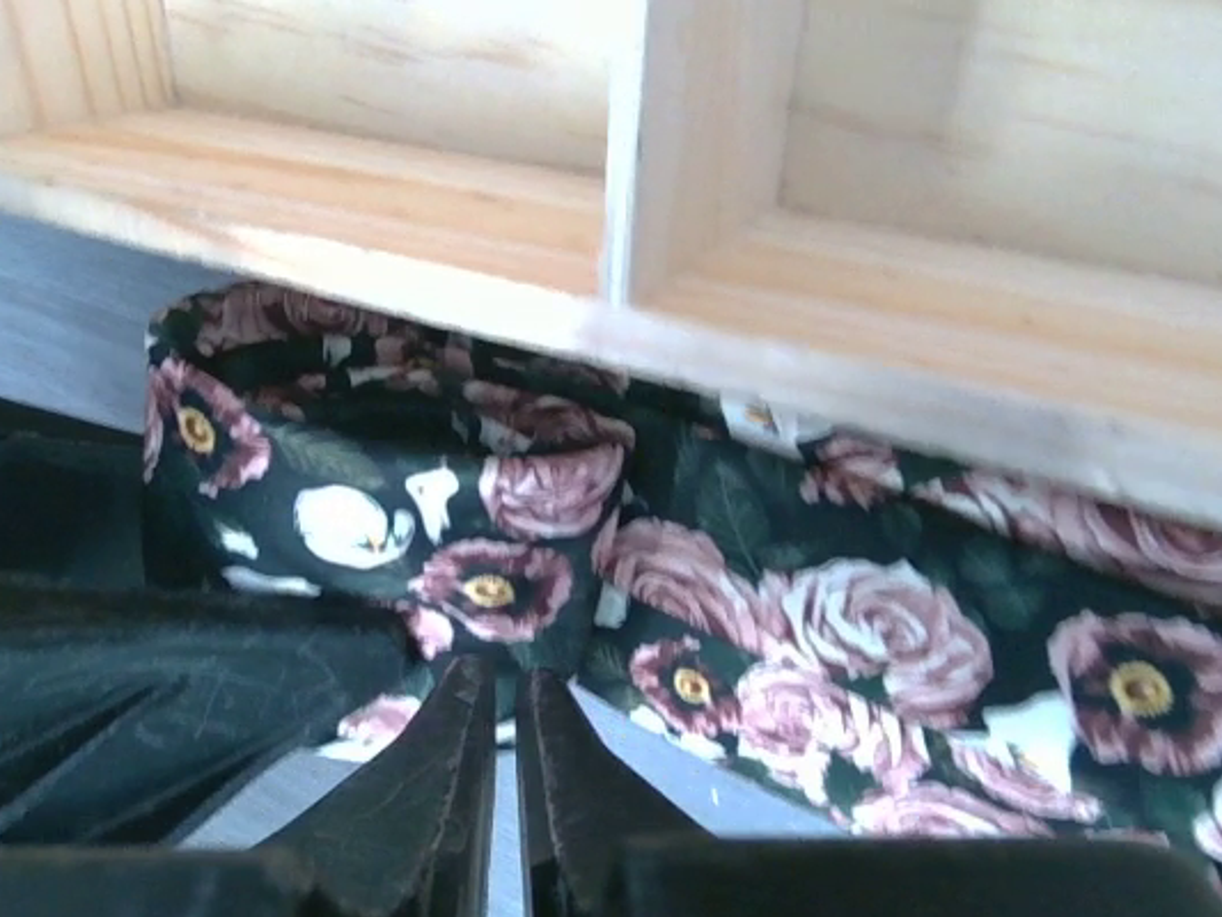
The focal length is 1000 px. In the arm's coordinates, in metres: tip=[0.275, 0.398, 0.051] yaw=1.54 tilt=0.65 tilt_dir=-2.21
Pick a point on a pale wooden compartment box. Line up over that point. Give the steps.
Pale wooden compartment box: pixel (1083, 239)
Where the gripper would land: (591, 597)
Gap right in the image ≈ 0.060 m
Gap up in the image ≈ 0.066 m
Image right, in the arm's axes = (cos(yaw), sin(yaw)) = (cos(1.54), sin(1.54)) = (0.031, 1.000)
Image up, in the arm's axes = (-sin(yaw), cos(yaw)) = (-1.000, 0.031)
Move = gap right · image right + gap up · image up = 0.060 · (0.031, 1.000) + 0.066 · (-1.000, 0.031) = (-0.064, 0.062) m
New position = tip + move = (0.275, 0.398) + (-0.064, 0.062) = (0.211, 0.460) m
Length of the move = √((-0.064)² + 0.062²) = 0.089 m
Already lined up (within 0.02 m)? 0.089 ≥ 0.02, so no
